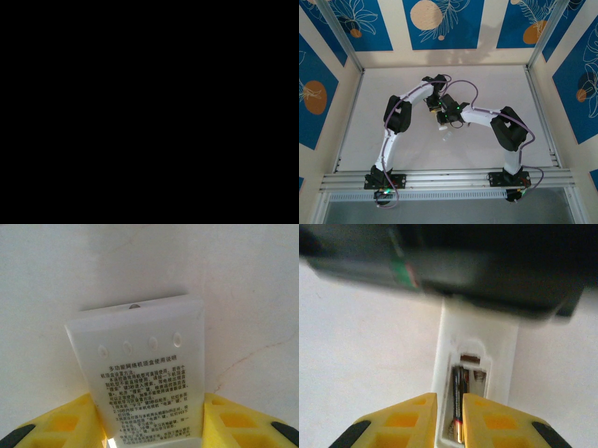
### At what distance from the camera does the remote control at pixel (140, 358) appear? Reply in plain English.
Estimated at 66 millimetres.

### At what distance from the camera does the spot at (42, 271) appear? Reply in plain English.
Estimated at 65 millimetres.

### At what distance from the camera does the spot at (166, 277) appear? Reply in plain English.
Estimated at 70 millimetres.

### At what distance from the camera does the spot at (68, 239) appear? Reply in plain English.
Estimated at 62 millimetres.

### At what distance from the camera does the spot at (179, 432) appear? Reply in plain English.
Estimated at 81 millimetres.

